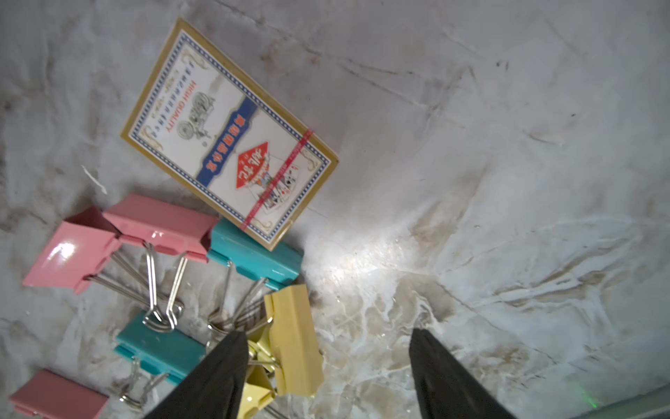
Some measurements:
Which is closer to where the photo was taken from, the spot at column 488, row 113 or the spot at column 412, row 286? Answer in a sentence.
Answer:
Of the spot at column 488, row 113 and the spot at column 412, row 286, the camera is closer to the spot at column 488, row 113.
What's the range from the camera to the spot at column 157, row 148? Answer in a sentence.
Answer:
The spot at column 157, row 148 lies at roughly 0.112 metres from the camera.
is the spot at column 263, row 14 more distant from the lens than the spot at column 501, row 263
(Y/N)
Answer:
N
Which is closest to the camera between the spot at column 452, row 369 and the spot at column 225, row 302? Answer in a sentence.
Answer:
Of the spot at column 452, row 369 and the spot at column 225, row 302, the one in front from the camera's view is the spot at column 452, row 369.
